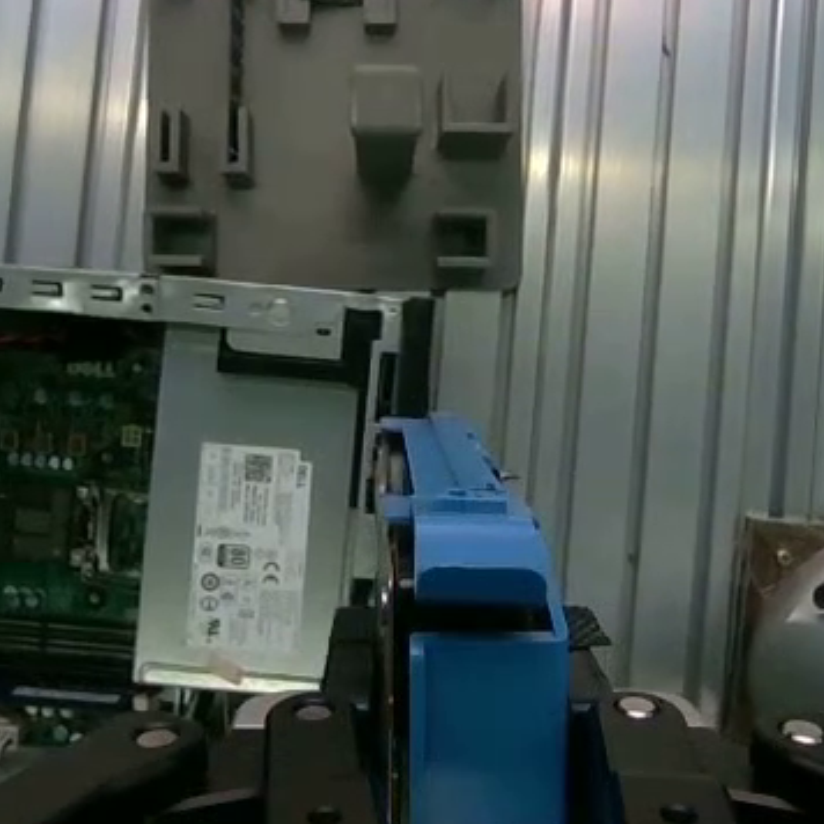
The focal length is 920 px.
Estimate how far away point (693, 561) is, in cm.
50.6
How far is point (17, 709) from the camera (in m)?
0.470
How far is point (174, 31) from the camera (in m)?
0.509
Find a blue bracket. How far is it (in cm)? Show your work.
Pixel: (487, 679)
Edge pixels: (413, 633), (563, 619)
Apparent span = √((563 - 413)² + (633 - 619)²) = 151 px
Actual span ≈ 2.1 cm
Distance = focal length · actual span / apparent span = 920 · 2.1 / 151 = 12.8 cm
